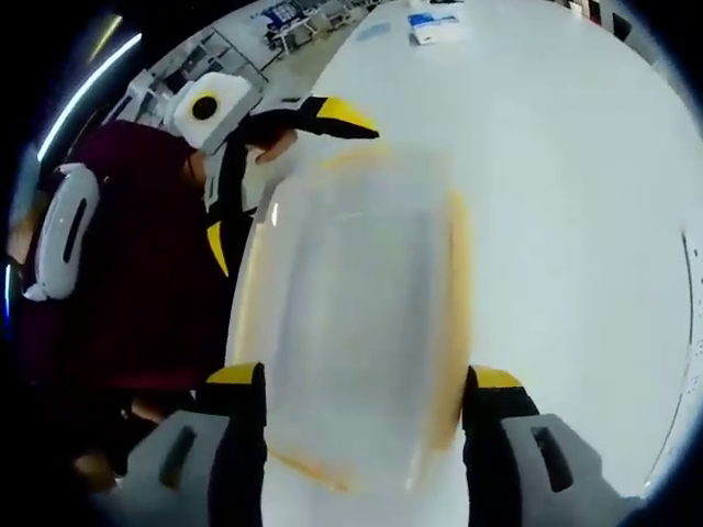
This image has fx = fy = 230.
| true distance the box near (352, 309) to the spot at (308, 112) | 16.8 cm |
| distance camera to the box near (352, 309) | 20.3 cm |
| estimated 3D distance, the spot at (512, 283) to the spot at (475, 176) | 10.5 cm |
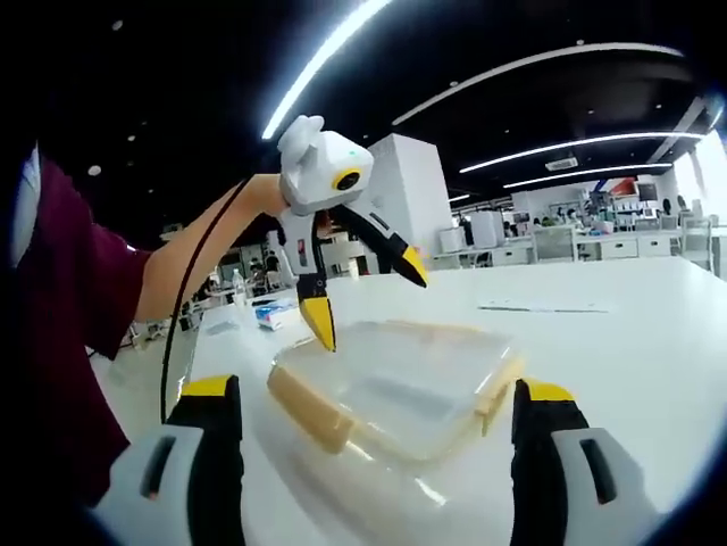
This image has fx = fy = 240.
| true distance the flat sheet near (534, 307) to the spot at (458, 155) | 479.7 cm |
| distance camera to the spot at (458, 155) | 426.6 cm |
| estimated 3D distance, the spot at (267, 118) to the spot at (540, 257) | 347.2 cm |
